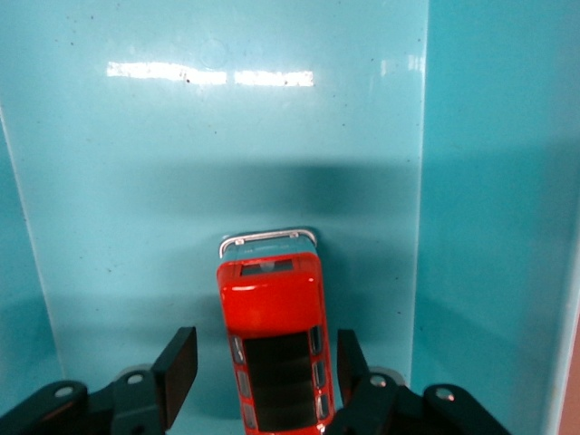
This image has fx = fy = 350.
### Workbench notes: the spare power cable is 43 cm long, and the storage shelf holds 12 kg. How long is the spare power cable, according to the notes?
The spare power cable is 43 cm long.

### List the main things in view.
Red toy vehicle, light blue bin, black gripper fingers

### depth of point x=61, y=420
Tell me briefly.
9.6cm or so.

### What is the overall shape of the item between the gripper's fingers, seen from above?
A long rounded rectangle

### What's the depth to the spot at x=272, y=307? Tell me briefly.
About 15.9cm from the camera.

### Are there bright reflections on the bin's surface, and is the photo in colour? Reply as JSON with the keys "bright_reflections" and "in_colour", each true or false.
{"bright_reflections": true, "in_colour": true}

